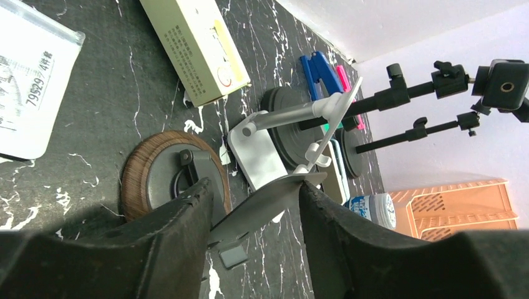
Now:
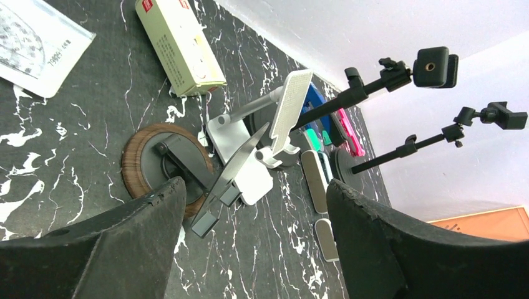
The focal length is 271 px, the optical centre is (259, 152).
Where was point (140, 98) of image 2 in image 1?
[152, 120]
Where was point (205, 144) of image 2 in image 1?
[227, 161]
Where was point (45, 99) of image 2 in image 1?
[33, 159]
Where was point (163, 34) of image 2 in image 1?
[175, 25]
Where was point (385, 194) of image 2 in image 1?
[376, 162]
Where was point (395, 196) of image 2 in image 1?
[386, 164]
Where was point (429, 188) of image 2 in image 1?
[418, 157]
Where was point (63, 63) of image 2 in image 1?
[49, 96]
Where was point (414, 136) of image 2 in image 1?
[425, 119]
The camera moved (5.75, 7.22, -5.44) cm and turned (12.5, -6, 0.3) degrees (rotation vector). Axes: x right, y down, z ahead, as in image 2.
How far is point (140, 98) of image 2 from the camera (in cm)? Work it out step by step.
Same point in image 1: (152, 120)
Lens distortion: small
With the camera's turn undone = (152, 120) rotated by (-12.5, 6, -0.3) degrees = (184, 180)
Parallax in y = 180 - 98 = 82 px
Pixels from centre = 180 - 152 = 28 px
Depth = (focal length * move down - pixels from centre * move ahead) / parallax = (271 * 7.22 - 28 * (-5.44)) / 82 = (1956.62 - (-152.32)) / 82 = 2108.94 / 82 = 25.7 cm
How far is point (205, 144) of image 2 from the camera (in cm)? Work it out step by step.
Same point in image 1: (227, 161)
Lens distortion: small
With the camera's turn undone = (227, 161) rotated by (-12.5, 6, -0.3) degrees = (255, 221)
Parallax in y = 221 - 144 = 77 px
Pixels from centre = 221 - 152 = 69 px
Depth = (focal length * move down - pixels from centre * move ahead) / parallax = (271 * 7.22 - 69 * (-5.44)) / 77 = (1956.62 - (-375.36)) / 77 = 2331.98 / 77 = 30.3 cm
